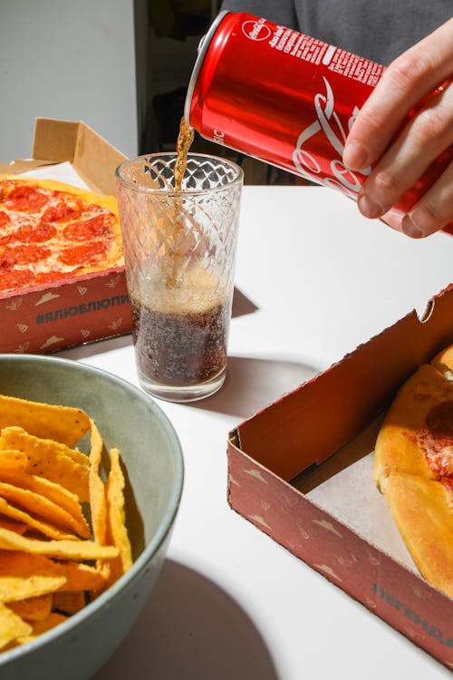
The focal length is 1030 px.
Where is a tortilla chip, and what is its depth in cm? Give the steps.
Position in the image: (118, 514)
Endpoints: (112, 449), (123, 573)
Size in pixels = √((123 − 112)² + (573 − 449)²) = 124 px
Real size ≈ 5.2 cm
Depth = focal length × real size ÷ size in pixels = 1030 × 5.2 ÷ 124 = 43.2 cm
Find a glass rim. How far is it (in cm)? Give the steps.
Position in the image: (174, 190)
Endpoints: (115, 174), (243, 175)
Size in pixels = √((243 − 115)² + (175 − 174)²) = 128 px
Real size ≈ 7.0 cm
Depth = focal length × real size ÷ size in pixels = 1030 × 7.0 ÷ 128 = 56.3 cm
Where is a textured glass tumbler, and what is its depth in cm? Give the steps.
Position in the image: (179, 269)
Endpoints: (174, 153), (181, 400)
Size in pixels = √((181 − 174)² + (400 − 153)²) = 247 px
Real size ≈ 13.8 cm
Depth = focal length × real size ÷ size in pixels = 1030 × 13.8 ÷ 247 = 57.5 cm
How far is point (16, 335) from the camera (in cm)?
62.3
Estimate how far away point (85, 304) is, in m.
0.636
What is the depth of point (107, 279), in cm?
63.6
